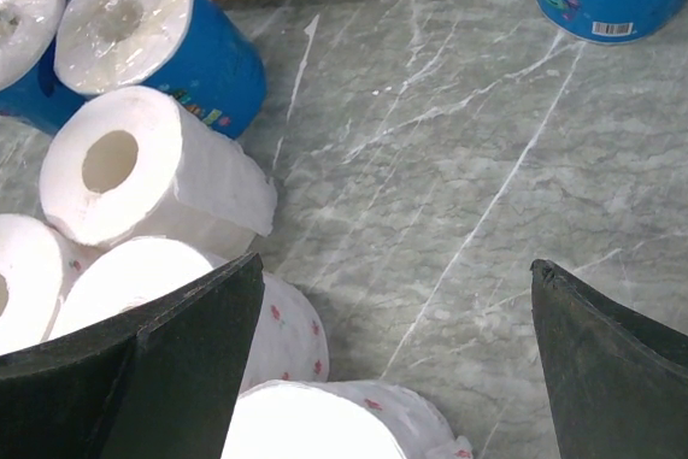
(1) Does nudging the plain white roll at (146, 175) on its left side, as the camera sees it, move it farther or closer, relative to the white paper roll at (0, 272)?
[1] farther [2] closer
Solution: 1
(2) Always grabbing the rightmost remaining item in view, which of the plain white roll at (146, 175) or the white paper roll at (0, 272) gets picked second?
[1] the plain white roll [2] the white paper roll
Solution: 2
